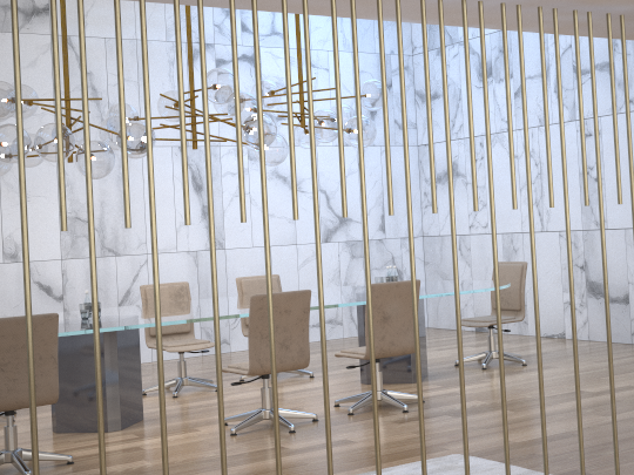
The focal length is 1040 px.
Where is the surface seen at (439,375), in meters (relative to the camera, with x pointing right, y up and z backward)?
(1.14, -1.29, -9.71)

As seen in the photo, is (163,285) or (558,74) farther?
(163,285)

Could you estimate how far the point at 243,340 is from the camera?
12783 millimetres

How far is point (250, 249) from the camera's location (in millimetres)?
12857

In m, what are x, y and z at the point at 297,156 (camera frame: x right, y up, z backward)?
(-0.24, 1.03, -13.23)

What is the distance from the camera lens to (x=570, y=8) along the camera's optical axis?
210 inches

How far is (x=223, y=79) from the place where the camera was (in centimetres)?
797

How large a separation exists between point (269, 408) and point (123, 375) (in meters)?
1.18

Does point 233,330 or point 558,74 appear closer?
point 558,74

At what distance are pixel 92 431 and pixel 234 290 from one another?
493cm

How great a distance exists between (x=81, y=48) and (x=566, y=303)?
9072 millimetres

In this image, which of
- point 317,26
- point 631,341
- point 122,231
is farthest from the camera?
point 317,26

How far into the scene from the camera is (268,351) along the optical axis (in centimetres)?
745

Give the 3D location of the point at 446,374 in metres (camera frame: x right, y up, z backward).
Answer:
(1.22, -1.28, -9.75)

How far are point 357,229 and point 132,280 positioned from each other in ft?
10.4

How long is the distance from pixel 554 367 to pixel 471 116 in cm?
553

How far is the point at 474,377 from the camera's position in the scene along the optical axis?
9.50m

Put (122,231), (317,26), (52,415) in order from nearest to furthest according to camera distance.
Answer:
1. (52,415)
2. (122,231)
3. (317,26)

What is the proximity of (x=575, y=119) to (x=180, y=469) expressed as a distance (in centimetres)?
698

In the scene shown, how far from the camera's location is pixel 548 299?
40.0 ft

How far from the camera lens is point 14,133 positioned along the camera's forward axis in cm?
737

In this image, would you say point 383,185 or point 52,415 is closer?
point 52,415

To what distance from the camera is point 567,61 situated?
11716 millimetres
